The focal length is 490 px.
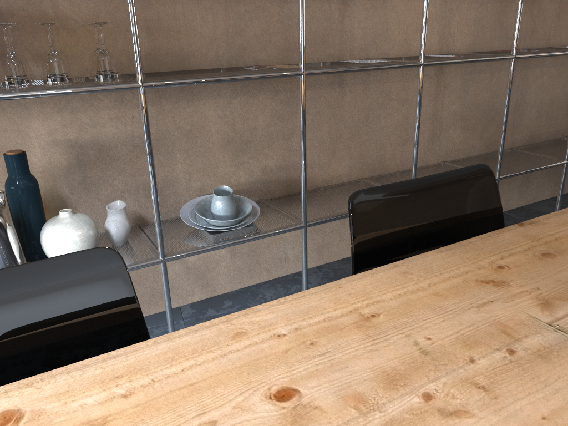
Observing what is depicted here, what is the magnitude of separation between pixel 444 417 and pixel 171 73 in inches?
59.1

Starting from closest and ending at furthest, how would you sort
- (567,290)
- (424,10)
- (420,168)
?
1. (567,290)
2. (424,10)
3. (420,168)

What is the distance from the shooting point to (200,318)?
208 centimetres

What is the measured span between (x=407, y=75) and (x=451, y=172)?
1450 millimetres

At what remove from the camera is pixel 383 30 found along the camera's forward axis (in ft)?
7.49

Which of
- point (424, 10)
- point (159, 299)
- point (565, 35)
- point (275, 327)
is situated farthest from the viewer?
point (565, 35)

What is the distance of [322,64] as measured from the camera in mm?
2043

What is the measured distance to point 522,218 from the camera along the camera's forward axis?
9.97 ft

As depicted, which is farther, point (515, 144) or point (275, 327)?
point (515, 144)

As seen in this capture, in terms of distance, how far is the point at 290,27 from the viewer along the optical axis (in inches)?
80.5

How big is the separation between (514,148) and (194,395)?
2.88m

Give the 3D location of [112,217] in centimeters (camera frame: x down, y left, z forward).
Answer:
(2, 60, 173)

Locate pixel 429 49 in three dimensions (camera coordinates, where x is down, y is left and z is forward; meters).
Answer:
(-0.81, -0.72, 2.45)

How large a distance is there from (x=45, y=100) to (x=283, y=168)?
1.00 metres

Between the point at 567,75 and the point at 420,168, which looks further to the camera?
the point at 567,75

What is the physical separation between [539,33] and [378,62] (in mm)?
1286

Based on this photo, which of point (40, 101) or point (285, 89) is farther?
point (285, 89)

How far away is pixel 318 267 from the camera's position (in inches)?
97.8

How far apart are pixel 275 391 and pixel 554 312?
45 cm

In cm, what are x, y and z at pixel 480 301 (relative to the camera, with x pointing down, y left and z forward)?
(14, -31, 78)

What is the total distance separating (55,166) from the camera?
68.9 inches

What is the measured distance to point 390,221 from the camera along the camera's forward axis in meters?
1.03

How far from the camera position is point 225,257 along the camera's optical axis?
87.1 inches
